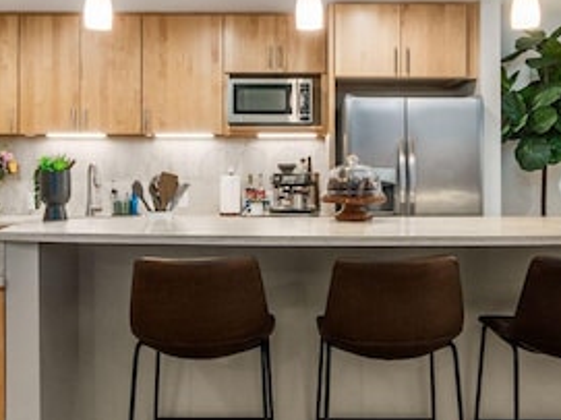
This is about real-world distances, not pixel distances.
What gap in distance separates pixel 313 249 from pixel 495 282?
0.70m

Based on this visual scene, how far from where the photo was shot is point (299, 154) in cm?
493

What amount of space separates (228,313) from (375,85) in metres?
3.03

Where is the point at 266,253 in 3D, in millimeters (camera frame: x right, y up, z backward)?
(-49, -160, -2522)

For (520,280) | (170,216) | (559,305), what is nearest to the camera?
(559,305)

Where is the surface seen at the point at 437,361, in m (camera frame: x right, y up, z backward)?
(0.60, -0.56, -2.48)

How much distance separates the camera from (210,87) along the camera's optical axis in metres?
4.63

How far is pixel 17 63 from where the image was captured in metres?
4.74

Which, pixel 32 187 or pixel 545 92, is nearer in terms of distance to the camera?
pixel 545 92

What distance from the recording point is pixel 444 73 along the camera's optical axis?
4287 millimetres

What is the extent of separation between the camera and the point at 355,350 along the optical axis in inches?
80.5

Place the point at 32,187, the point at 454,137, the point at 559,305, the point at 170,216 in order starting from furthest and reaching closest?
the point at 32,187, the point at 454,137, the point at 170,216, the point at 559,305

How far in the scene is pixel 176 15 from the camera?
4650 millimetres

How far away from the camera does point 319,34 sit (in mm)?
4566

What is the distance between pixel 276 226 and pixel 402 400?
2.73 ft

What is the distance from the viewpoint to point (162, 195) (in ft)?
9.57

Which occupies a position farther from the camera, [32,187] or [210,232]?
[32,187]

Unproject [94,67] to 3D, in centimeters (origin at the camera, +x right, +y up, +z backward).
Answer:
(-131, 102, -468)

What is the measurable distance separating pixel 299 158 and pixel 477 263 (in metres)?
2.62

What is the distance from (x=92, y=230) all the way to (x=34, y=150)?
3.12 m

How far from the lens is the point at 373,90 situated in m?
4.70

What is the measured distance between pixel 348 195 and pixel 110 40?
9.32 ft

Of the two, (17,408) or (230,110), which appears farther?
(230,110)
